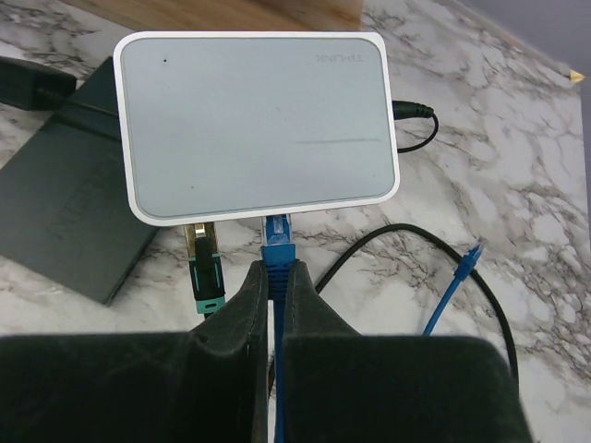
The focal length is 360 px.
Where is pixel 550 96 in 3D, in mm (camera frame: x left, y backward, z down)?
(-363, -514, -182)

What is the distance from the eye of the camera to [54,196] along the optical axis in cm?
23.2

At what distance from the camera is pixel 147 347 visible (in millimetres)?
33

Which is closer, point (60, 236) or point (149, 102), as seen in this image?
point (149, 102)

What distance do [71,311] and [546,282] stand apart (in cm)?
46.3

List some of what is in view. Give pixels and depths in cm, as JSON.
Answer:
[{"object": "white TP-Link switch", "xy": [263, 125], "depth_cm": 13.7}, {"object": "blue plug", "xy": [278, 242], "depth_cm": 14.3}]

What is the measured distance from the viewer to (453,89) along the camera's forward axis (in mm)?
442

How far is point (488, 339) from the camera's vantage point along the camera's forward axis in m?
0.355

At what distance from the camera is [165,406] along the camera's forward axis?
0.107 feet

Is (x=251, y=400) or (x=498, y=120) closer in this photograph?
(x=251, y=400)

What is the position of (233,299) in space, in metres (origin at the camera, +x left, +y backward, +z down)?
(0.018, -0.103, 0.022)

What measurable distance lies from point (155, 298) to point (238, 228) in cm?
8.2

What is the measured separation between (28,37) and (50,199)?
14.8cm

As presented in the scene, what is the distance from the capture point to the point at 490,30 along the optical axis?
50.9 cm

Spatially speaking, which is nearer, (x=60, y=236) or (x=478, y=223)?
(x=60, y=236)

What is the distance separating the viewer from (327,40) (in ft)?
0.469

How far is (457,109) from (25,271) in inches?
17.91

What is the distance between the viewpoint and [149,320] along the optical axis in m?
0.255
